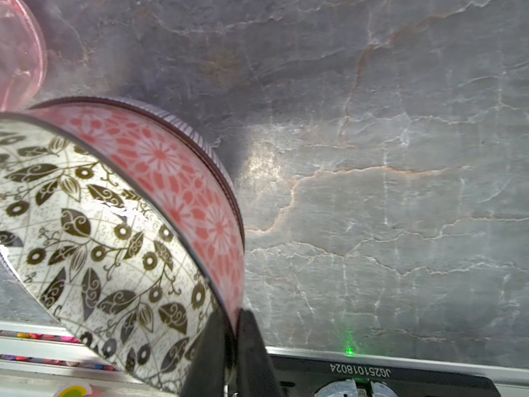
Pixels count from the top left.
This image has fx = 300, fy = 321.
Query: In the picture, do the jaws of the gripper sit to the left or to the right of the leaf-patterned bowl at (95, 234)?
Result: right
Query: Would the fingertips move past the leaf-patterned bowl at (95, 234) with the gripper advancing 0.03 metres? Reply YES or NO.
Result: NO
